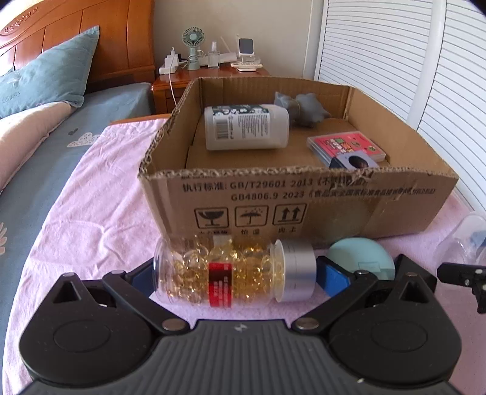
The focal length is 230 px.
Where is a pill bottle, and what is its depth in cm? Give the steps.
Position in the image: (238, 126)
Edge pixels: (205, 128), (289, 125)
Size in the image = √((289 − 205)² + (128 − 125)²) = 84 px
True size ≈ 8.1 cm
Distance from the camera = focal length × true size / size in the image = 230 × 8.1 / 84 = 22.2 cm
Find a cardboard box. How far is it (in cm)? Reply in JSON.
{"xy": [267, 194], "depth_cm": 12.5}
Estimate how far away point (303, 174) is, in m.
0.117
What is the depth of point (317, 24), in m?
0.859
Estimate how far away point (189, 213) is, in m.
0.132
